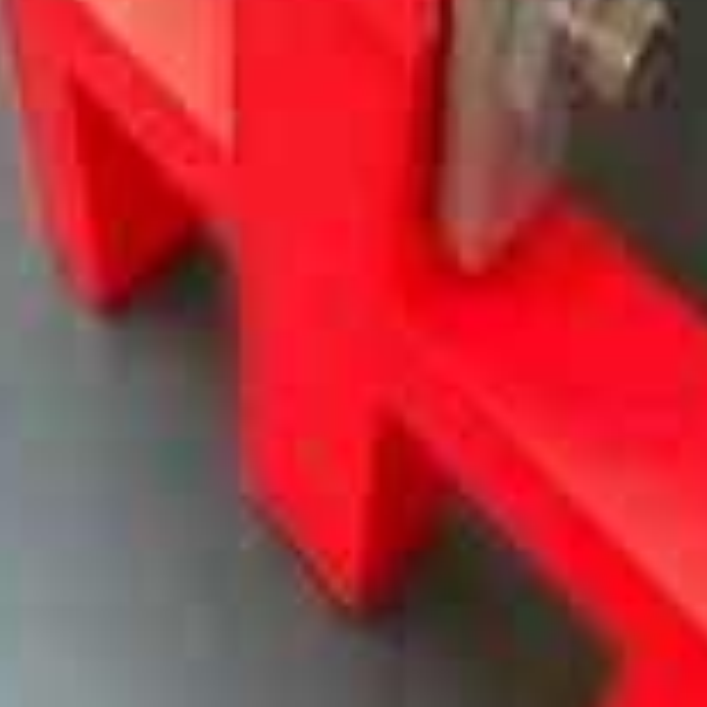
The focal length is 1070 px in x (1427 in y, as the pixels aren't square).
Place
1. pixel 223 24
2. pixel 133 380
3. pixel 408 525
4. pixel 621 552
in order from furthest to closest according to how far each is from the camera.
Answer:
pixel 133 380
pixel 408 525
pixel 223 24
pixel 621 552

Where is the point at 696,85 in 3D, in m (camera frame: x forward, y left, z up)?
(0.211, -0.067, 0.040)

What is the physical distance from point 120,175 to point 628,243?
0.336 feet

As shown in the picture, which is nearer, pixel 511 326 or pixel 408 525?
pixel 511 326

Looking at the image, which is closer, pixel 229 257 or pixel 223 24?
pixel 223 24

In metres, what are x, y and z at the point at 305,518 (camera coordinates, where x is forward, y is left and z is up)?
(0.195, 0.009, -0.022)

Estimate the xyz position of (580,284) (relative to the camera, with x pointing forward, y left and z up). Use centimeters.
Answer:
(14.7, -3.1, 0.7)

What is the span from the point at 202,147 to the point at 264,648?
7.4cm

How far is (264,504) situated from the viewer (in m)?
0.21

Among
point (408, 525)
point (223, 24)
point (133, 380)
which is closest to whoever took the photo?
point (223, 24)

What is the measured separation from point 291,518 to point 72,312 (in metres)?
0.06

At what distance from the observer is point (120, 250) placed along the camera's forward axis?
0.718 ft

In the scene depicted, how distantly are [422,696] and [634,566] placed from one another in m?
0.08

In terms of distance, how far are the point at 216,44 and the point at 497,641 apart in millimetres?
98

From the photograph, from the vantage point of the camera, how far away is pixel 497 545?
0.21 meters

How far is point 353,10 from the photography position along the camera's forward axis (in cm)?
12.3

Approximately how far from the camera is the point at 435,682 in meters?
0.20

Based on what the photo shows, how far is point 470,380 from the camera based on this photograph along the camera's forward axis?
13.9cm

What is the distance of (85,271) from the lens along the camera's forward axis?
21.9cm

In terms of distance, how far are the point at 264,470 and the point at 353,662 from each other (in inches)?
1.23

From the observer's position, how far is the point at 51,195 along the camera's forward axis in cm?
21.4

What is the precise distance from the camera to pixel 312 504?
0.19 m
